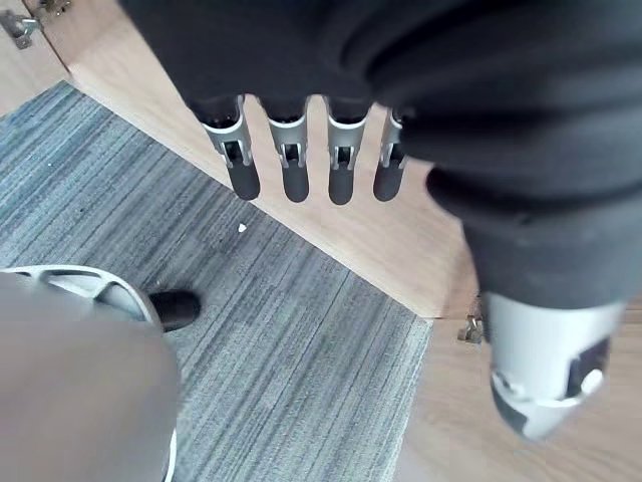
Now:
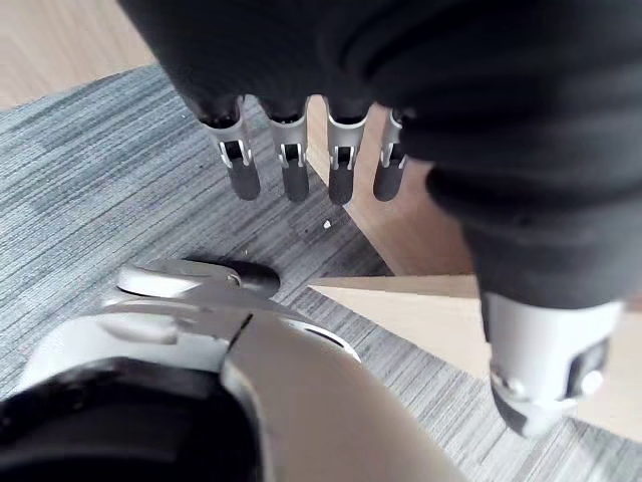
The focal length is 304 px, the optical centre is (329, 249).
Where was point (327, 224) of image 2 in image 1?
[241, 227]
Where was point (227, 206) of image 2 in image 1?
[122, 242]
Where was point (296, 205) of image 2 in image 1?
[202, 218]
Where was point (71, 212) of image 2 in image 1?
out of view
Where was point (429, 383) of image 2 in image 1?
[402, 354]
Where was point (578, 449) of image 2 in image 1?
hidden
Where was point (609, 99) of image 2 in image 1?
on the gripper
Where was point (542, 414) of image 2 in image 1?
on the gripper
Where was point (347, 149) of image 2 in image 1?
on the gripper
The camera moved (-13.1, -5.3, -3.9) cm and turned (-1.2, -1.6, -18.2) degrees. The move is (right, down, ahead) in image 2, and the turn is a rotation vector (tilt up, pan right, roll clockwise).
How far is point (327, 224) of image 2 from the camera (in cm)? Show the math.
Same point in image 1: (241, 227)
Lens distortion: small
Corrected for the turn = (241, 227) rotated by (1.2, 1.6, 18.2) degrees = (262, 196)
Parallax in x = 262 - 327 = -65 px
Pixels from centre = 262 - 329 = -67 px
Depth = (focal length × move right - pixels from centre × move ahead) / parallax = (304 × (-13.1) - (-67) × (-3.9)) / (-65) = (-3982.4 - 261.3) / (-65) = -4243.7 / (-65) = 65.3 cm
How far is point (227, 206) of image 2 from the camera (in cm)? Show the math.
Same point in image 1: (122, 242)
Lens distortion: small
Corrected for the turn = (122, 242) rotated by (1.2, 1.6, 18.2) degrees = (147, 174)
Parallax in x = 147 - 227 = -80 px
Pixels from centre = 147 - 329 = -182 px
Depth = (focal length × move right - pixels from centre × move ahead) / parallax = (304 × (-13.1) - (-182) × (-3.9)) / (-80) = (-3982.4 - 709.8) / (-80) = -4692.2 / (-80) = 58.7 cm
